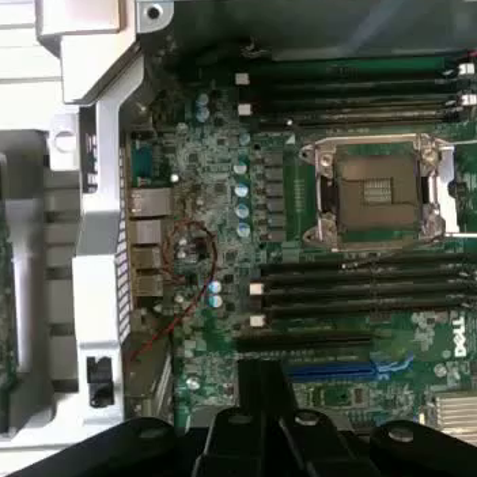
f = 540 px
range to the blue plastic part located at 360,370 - 348 millimetres
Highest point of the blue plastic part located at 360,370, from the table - 16 millimetres
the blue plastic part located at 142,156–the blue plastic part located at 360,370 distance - 201 millimetres
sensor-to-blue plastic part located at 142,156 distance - 357 millimetres
